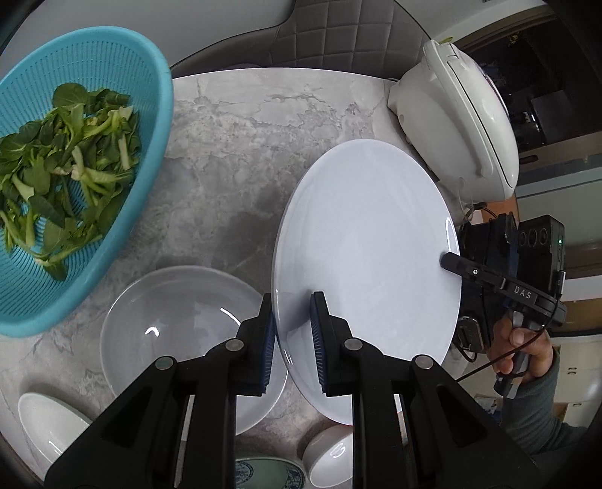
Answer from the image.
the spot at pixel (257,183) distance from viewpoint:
0.230 meters
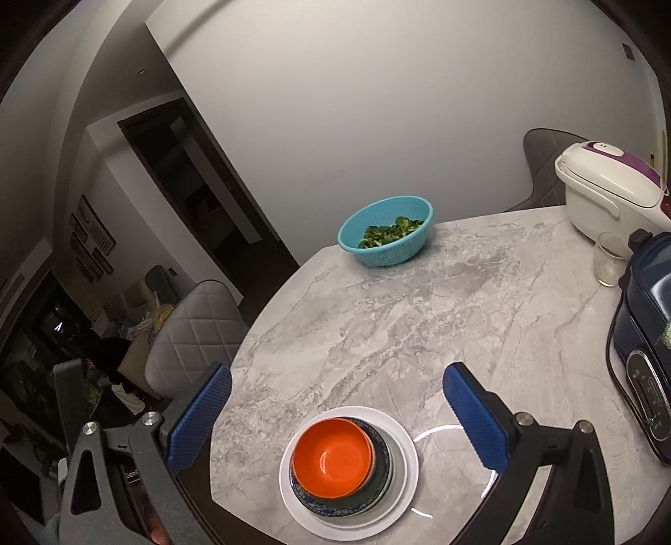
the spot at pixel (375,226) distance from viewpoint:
0.743 meters
